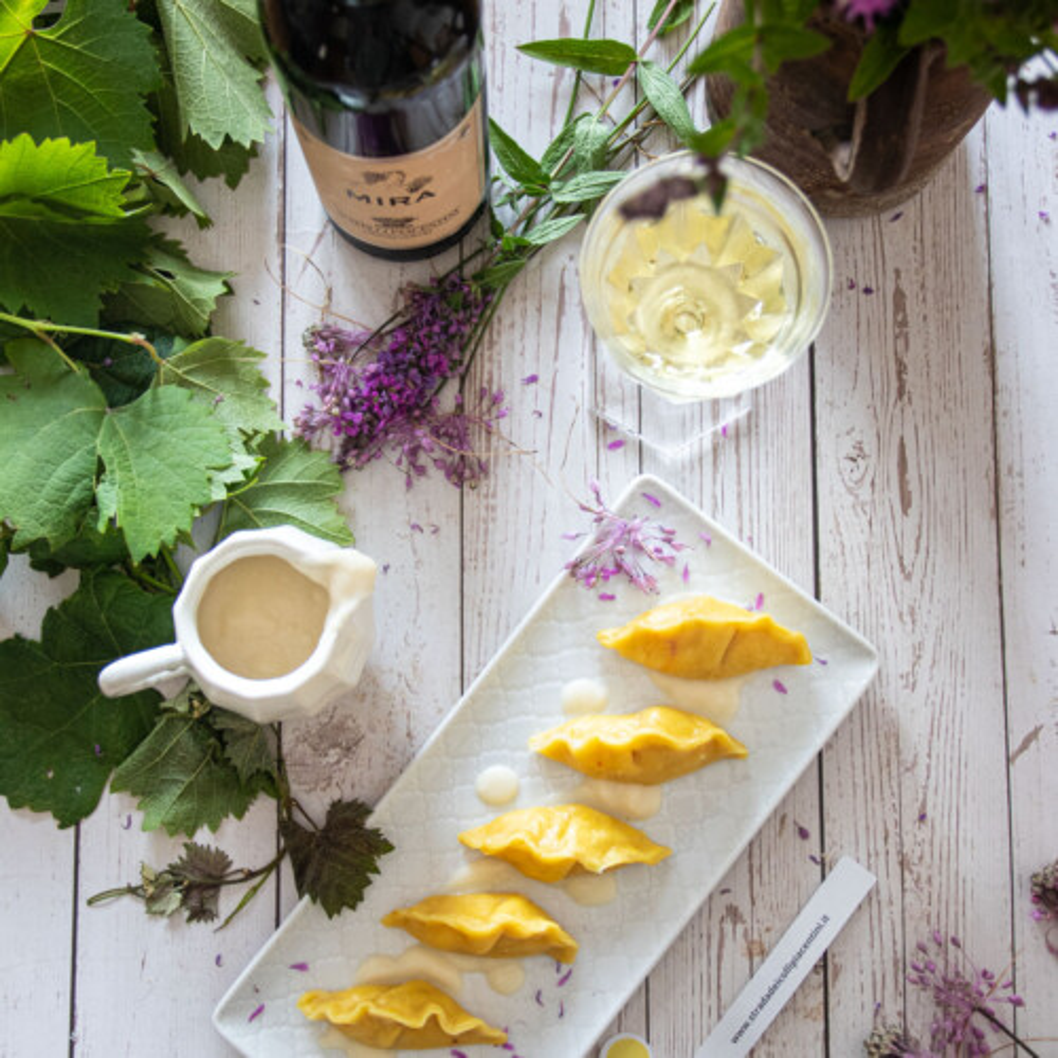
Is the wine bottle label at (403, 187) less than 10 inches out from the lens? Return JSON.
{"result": false}
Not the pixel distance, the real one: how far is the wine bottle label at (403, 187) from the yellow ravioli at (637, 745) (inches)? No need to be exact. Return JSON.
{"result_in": 10}
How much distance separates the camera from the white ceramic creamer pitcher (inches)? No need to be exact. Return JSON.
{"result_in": 27}
